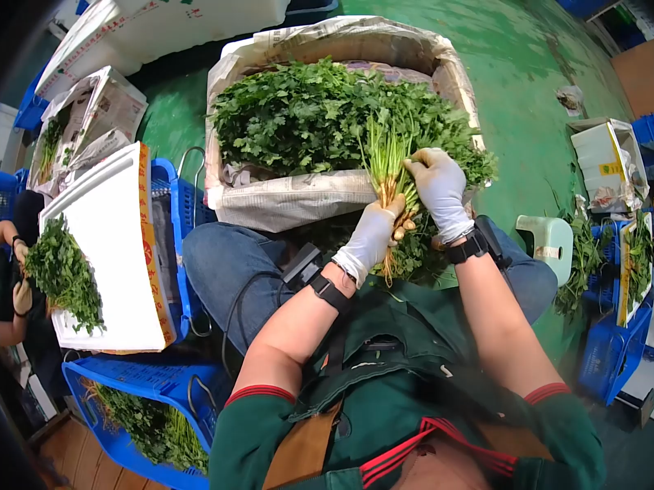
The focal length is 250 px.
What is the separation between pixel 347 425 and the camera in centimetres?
16.9

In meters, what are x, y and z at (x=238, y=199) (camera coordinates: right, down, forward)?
(-0.170, -0.086, 0.452)

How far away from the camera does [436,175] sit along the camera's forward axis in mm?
306

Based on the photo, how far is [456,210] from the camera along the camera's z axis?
307mm

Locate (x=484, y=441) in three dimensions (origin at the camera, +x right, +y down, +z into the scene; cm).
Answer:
(11.9, 15.5, 12.2)

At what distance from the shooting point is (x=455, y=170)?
313 mm

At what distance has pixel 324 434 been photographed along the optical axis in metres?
0.15

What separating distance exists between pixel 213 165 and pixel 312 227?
1.089 ft

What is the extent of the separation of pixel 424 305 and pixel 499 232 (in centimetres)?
29.8

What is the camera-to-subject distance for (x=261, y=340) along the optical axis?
0.31 meters

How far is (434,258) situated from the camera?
2.372 feet

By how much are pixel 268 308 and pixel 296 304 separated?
58 millimetres

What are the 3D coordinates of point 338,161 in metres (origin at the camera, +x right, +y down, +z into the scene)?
(0.019, -0.159, 0.462)

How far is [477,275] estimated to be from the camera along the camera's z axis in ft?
0.94

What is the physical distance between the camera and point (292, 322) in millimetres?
322

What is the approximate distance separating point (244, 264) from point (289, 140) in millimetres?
230

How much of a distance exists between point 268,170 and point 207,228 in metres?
0.20

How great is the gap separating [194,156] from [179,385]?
0.76 meters
